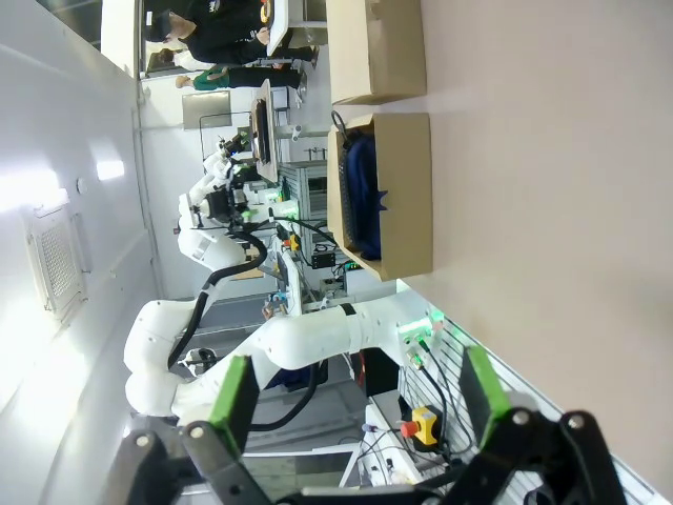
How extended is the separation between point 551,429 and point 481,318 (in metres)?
0.385

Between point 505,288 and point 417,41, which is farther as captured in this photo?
point 417,41

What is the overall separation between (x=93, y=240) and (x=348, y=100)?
323.4 centimetres

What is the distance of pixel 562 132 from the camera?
0.291 m

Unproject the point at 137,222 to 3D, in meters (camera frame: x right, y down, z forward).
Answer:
(-2.595, -0.484, 4.420)

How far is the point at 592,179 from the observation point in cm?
26.9

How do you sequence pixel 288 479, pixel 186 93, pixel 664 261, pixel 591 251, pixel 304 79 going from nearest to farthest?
pixel 664 261 < pixel 591 251 < pixel 288 479 < pixel 304 79 < pixel 186 93

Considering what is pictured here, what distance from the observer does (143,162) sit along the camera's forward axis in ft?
15.081

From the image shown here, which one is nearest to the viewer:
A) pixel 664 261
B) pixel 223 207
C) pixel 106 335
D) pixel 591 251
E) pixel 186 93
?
pixel 664 261

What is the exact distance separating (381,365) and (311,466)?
5.051ft

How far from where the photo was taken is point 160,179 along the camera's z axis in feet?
15.645

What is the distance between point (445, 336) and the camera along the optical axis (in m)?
0.822

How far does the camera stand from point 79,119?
2.513 meters

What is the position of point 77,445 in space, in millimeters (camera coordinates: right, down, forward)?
(-1882, 1340, 2044)

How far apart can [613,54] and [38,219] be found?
278.2 centimetres

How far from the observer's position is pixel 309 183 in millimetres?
2556

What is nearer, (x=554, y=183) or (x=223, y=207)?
(x=554, y=183)

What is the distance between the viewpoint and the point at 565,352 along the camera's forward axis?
32.3cm

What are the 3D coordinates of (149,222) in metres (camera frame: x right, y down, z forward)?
(-2.673, -0.532, 4.922)

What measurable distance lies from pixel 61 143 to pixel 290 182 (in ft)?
5.998

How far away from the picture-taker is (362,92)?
501mm

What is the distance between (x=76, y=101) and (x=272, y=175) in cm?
197.7

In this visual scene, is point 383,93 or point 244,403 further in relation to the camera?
point 383,93
